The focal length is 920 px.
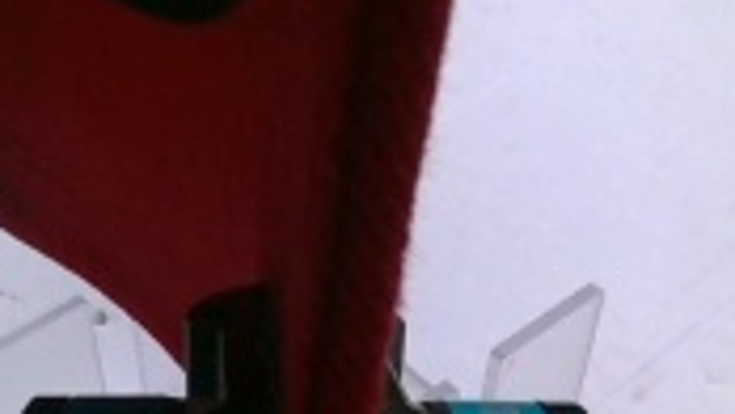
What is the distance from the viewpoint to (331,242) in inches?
2.86

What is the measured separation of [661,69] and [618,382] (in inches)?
5.98

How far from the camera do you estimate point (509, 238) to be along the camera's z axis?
11.53 inches

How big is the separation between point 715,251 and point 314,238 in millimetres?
237

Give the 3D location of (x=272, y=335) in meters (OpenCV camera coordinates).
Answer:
(-0.010, 0.013, 0.091)

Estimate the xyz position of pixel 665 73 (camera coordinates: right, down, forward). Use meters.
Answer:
(0.103, -0.046, 0.359)

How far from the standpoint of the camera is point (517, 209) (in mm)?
303

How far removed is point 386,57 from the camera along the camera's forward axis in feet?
0.217

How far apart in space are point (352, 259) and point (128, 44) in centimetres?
3.6

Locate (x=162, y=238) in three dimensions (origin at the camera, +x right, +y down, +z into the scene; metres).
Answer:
(-0.026, 0.004, 0.115)

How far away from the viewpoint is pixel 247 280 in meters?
0.101

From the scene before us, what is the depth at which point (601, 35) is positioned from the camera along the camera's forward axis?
1.249 ft

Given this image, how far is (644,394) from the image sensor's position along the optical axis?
0.807 ft

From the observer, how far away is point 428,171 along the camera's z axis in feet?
1.048

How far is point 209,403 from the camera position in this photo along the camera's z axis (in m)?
0.087
